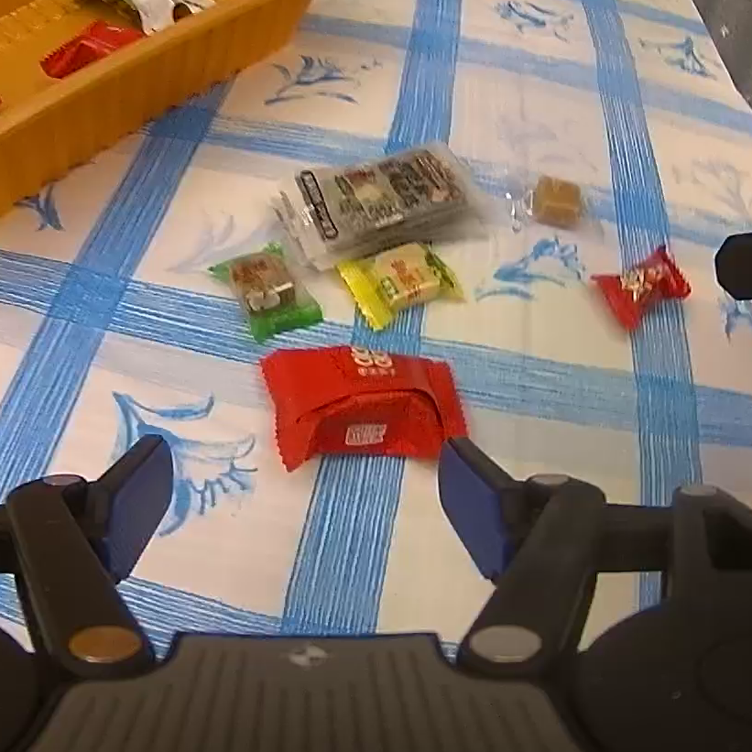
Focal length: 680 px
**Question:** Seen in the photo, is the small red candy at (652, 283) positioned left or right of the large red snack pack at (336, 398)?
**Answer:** right

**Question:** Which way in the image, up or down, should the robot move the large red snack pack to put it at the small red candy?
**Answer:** up

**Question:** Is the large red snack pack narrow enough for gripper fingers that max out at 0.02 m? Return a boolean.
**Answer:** false

